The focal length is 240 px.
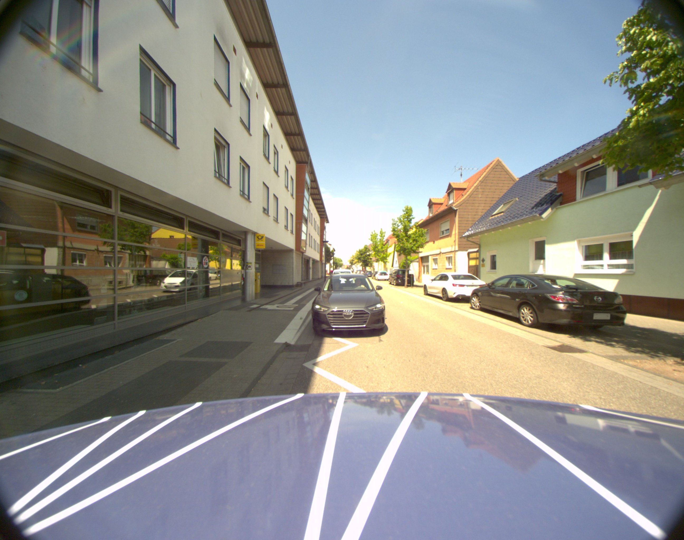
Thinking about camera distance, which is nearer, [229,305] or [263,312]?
[263,312]

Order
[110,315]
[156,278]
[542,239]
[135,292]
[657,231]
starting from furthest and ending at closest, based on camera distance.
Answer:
1. [542,239]
2. [657,231]
3. [156,278]
4. [135,292]
5. [110,315]

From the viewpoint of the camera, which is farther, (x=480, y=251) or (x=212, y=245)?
(x=480, y=251)

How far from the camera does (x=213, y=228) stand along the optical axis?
8903mm

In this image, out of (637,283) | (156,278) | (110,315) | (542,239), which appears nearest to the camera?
(110,315)

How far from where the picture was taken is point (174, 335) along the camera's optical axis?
5756 millimetres

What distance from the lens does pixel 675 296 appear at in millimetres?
7125

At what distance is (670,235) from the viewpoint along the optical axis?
7.20 metres

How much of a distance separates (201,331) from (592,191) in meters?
14.9

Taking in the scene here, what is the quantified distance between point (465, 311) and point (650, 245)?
583 centimetres

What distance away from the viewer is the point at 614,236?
8.68m

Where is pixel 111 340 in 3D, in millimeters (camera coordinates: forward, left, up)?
(4911, 4745, -1384)

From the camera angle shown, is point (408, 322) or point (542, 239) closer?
point (408, 322)

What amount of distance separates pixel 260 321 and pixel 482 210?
66.9 feet

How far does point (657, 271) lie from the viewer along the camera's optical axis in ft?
24.7

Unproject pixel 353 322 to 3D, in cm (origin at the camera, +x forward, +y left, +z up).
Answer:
(532, -22, -111)

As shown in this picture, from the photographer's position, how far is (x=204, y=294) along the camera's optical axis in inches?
408

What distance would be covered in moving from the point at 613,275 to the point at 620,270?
24cm

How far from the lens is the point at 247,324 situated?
22.4ft

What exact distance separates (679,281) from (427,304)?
7.65m

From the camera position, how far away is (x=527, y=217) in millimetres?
11801

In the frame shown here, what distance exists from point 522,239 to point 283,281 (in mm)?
15873

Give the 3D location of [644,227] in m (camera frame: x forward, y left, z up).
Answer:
(7.83, -9.83, 1.48)
